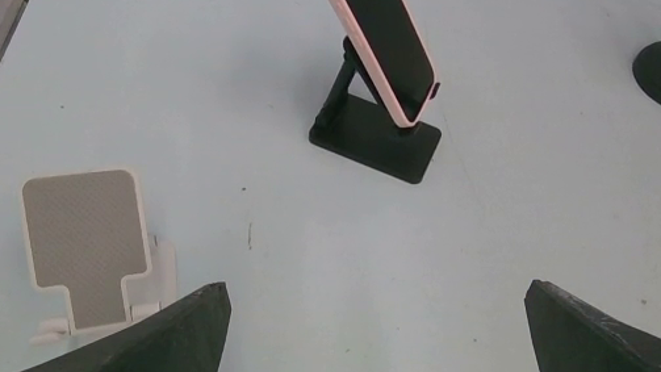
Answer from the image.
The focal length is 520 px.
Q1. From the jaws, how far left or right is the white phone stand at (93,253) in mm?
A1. Left by 166 mm

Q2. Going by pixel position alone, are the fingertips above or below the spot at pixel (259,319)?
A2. Above

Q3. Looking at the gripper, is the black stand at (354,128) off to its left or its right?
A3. Left

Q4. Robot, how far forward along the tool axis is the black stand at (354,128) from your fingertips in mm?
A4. 297 mm

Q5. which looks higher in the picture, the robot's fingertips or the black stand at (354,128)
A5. The black stand at (354,128)

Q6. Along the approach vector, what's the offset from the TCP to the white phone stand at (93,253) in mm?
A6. 94 mm

